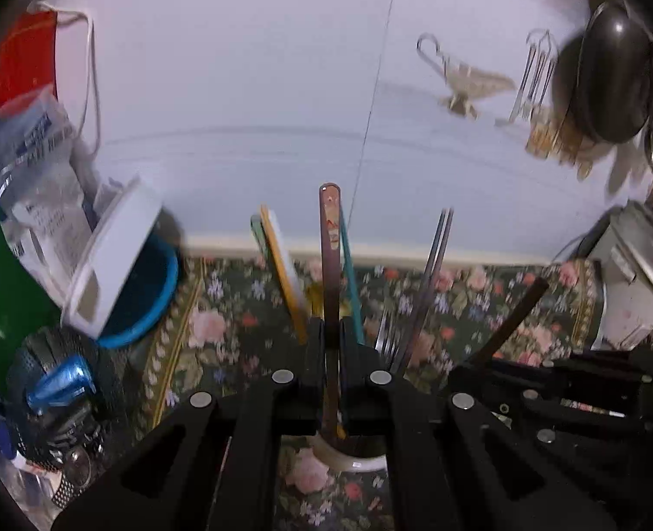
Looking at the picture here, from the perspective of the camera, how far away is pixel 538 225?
13.62 inches

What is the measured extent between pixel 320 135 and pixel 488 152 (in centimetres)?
20.8

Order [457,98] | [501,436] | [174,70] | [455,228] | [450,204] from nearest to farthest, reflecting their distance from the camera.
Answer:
[501,436] → [174,70] → [457,98] → [450,204] → [455,228]

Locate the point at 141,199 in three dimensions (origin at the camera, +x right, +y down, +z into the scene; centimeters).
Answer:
(-17.9, -6.2, 20.6)

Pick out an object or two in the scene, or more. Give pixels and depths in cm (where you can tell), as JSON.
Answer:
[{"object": "metal pot", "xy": [631, 277]}, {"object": "yellow stick", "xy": [283, 274], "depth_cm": 15.3}, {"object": "white cup", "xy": [355, 460], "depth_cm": 14.6}, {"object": "white lid", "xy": [115, 250], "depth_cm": 17.2}, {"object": "black pan", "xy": [605, 75]}, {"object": "teal stick", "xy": [350, 282]}]

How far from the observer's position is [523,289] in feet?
1.205

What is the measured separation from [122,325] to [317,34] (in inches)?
15.38

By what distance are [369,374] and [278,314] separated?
0.265 metres

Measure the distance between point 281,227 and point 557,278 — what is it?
1.557 feet

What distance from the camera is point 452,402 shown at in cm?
6.3

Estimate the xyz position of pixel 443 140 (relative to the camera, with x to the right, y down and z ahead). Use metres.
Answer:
(0.133, -0.142, 0.259)

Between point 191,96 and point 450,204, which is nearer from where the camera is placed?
point 191,96

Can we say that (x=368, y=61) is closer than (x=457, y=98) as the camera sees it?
Yes

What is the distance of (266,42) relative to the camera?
180mm

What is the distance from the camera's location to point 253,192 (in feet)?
1.001

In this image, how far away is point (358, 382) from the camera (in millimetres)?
76

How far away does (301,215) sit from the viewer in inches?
13.10

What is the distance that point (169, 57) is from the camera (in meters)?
0.173
